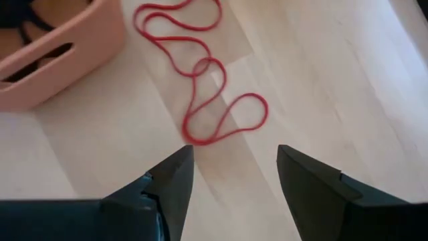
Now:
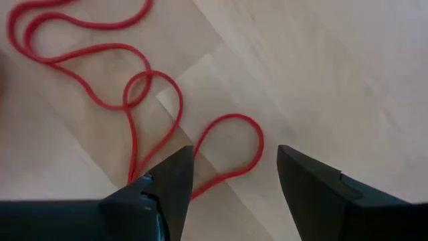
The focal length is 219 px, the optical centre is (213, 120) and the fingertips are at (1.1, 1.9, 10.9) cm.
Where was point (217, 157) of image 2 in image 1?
[239, 117]
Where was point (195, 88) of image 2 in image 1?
[234, 74]
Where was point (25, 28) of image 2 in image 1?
[143, 17]
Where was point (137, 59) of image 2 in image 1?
[204, 49]
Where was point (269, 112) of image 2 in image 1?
[272, 97]
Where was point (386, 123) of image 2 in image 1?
[336, 118]
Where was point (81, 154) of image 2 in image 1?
[158, 98]
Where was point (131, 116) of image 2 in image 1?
[194, 81]
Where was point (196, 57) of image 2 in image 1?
[238, 57]
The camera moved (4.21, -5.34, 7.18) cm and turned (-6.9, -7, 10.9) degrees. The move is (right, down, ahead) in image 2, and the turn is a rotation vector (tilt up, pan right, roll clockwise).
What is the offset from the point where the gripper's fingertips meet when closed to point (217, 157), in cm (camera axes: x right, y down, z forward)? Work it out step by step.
Same point in image 1: (239, 117)
Lens distortion: small
With the camera's turn undone = (239, 117) rotated by (6.9, 7, -10.9) degrees = (263, 83)
Shift in y = 83 - 157 = -74 px
Pixels from centre = 83 - 120 = -37 px
Depth = (focal length * move down - pixels from centre * move ahead) / shift = (219 * (-5.34) - (-37) * 7.18) / (-74) = (-1169.46 - (-265.66)) / (-74) = -903.8 / (-74) = 12.2 cm
Right of the camera = (x - centre x) * depth / focal length = (217 - 213) * 12.2 / 219 = 0.2 cm
Down from the camera = (y - centre y) * depth / focal length = (157 - 120) * 12.2 / 219 = 2.1 cm
Offset = (right, down, depth) - fingertips = (0.2, 2.1, 12.2) - (1.1, 1.9, 10.9) = (-0.9, 0.2, 1.3) cm
Is that point where the fingertips would close? maybe
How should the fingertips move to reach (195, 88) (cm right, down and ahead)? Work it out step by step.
Same point in image 1: (234, 74)
Lens distortion: small
With the camera's turn undone = (234, 74) rotated by (6.9, 7, -10.9) degrees = (250, 39)
Shift in x = 250 - 195 = 55 px
Pixels from centre = 250 - 213 = 37 px
Depth = (focal length * move right - pixels from centre * move ahead) / shift = (219 * 4.21 - 37 * 7.18) / 55 = (921.99 - 265.66) / 55 = 656.33 / 55 = 11.9 cm
Right of the camera = (x - centre x) * depth / focal length = (195 - 213) * 11.9 / 219 = -1.0 cm
Down from the camera = (y - centre y) * depth / focal length = (88 - 120) * 11.9 / 219 = -1.7 cm
Offset = (right, down, depth) - fingertips = (-1.0, -1.7, 11.9) - (1.1, 1.9, 10.9) = (-2.1, -3.6, 1.0) cm
Is that point where the fingertips would close? no
